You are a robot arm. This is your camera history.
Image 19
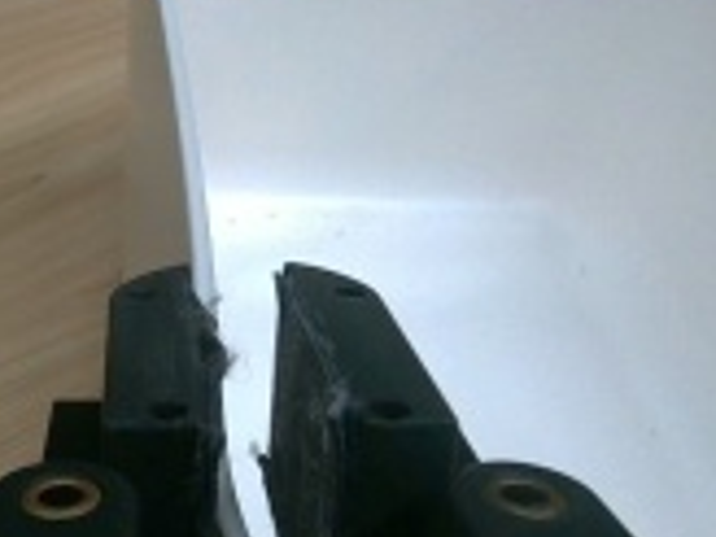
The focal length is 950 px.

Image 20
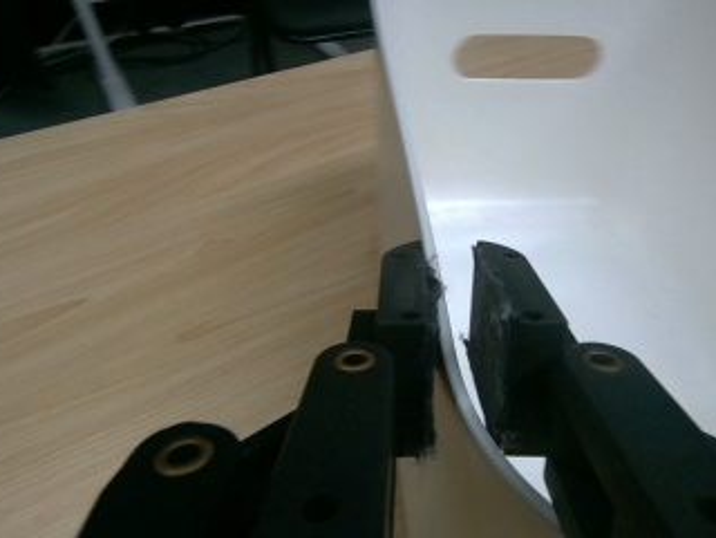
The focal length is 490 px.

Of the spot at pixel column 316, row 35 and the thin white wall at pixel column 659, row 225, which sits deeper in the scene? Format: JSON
{"value": "spot at pixel column 316, row 35"}
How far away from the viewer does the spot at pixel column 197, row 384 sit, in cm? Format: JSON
{"value_cm": 24.3}
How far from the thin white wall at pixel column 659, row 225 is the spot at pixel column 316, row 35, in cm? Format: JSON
{"value_cm": 90.2}
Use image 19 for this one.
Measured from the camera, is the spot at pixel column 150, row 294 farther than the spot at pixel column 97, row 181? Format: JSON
{"value": false}
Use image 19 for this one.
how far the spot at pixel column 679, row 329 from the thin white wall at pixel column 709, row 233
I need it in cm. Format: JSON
{"value_cm": 3.0}
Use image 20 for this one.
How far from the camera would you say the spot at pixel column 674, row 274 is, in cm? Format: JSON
{"value_cm": 26.2}
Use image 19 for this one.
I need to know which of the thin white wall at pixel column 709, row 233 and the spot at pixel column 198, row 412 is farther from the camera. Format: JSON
{"value": "thin white wall at pixel column 709, row 233"}
